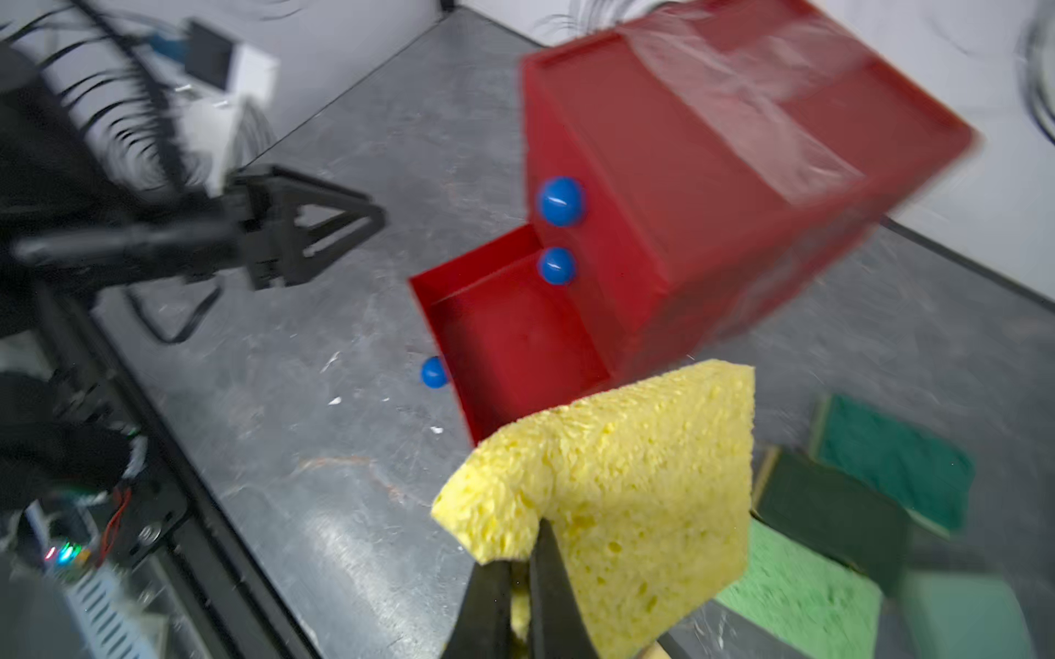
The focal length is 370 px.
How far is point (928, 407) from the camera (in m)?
0.37
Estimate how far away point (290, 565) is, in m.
0.34
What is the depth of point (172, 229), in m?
0.24
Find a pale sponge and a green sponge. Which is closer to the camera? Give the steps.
Pale sponge: at (632, 463), depth ~ 10.6 cm
Green sponge: at (910, 465), depth ~ 33.0 cm
Depths: 10.6 < 33.0
Closer: pale sponge
